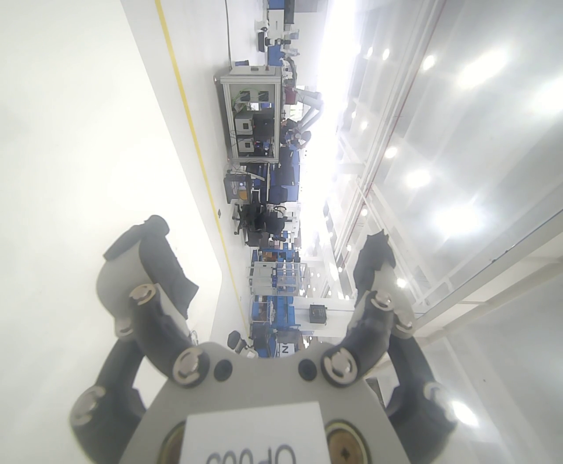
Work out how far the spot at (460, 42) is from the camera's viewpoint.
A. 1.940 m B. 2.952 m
B
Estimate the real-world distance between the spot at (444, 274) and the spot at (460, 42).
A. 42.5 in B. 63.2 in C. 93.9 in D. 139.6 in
D
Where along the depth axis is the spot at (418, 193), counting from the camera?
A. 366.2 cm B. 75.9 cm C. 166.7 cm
A
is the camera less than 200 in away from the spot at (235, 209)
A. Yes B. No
A
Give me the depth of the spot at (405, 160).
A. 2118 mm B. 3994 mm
B
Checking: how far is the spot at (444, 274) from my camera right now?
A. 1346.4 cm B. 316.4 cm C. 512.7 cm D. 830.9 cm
B
